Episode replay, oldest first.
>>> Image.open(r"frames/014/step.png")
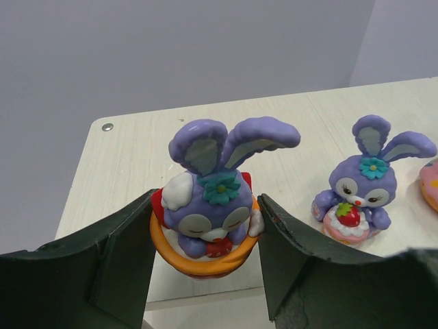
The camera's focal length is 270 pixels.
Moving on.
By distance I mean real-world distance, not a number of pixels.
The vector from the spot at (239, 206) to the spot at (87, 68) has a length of thirty-seven centimetres.
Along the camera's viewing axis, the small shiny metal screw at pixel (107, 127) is twenty-eight centimetres out.
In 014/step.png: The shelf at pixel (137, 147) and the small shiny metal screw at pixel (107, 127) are five centimetres apart.
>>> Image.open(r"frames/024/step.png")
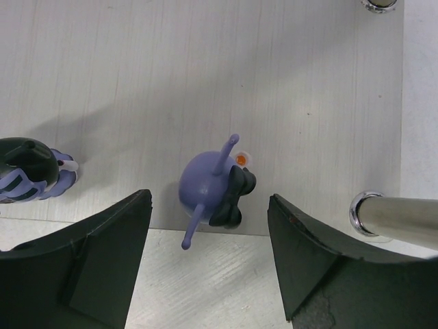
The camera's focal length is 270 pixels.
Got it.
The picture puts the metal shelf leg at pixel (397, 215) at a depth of fourteen centimetres.
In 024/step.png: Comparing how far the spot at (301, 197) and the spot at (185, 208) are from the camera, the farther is the spot at (301, 197).
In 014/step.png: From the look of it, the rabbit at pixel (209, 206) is ten centimetres from the camera.
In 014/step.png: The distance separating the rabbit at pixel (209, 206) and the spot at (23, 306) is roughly six centimetres.
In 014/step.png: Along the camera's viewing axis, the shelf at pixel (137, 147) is twenty-six centimetres out.
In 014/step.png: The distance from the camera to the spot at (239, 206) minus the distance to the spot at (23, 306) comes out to five centimetres.
